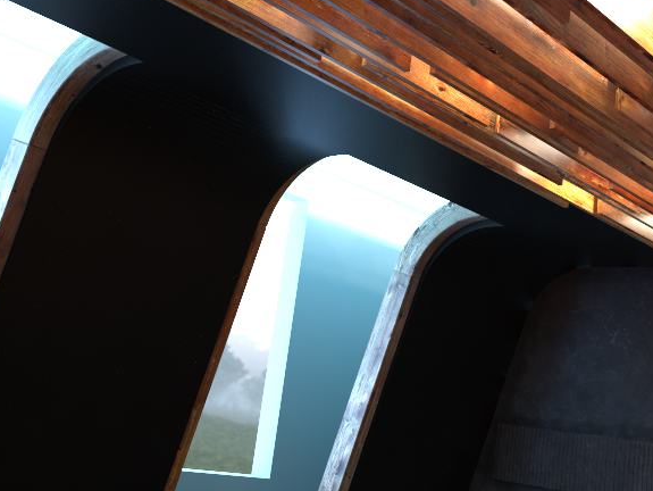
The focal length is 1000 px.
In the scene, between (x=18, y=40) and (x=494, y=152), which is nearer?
(x=494, y=152)

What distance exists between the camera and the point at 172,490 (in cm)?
618

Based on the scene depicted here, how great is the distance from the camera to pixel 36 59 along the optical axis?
6.28m

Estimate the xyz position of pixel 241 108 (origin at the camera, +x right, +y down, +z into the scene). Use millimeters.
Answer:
(-444, -714, 5135)

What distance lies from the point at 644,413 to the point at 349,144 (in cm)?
363

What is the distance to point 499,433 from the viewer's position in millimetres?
8479

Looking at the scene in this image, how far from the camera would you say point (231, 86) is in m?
4.81

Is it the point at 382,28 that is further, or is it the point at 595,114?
the point at 595,114

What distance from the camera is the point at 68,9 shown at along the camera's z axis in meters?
4.07

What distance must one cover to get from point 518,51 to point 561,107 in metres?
0.63

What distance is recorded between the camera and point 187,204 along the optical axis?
567cm

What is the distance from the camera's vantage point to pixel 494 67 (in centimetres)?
380

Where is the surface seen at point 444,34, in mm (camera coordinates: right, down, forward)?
(424, -757, 3549)

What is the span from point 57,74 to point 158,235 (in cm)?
114

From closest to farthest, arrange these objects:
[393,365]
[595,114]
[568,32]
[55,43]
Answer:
[568,32]
[595,114]
[55,43]
[393,365]

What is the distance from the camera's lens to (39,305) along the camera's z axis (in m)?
5.15

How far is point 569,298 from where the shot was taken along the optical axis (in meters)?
8.33

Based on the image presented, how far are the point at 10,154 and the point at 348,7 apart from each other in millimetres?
2330

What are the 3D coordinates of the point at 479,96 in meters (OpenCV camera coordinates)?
(0.63, -0.62, 4.10)

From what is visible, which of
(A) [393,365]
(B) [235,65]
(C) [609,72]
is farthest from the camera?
(A) [393,365]

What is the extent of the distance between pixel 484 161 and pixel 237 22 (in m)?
1.87

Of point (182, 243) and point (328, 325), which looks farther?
point (328, 325)

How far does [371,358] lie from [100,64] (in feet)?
11.3
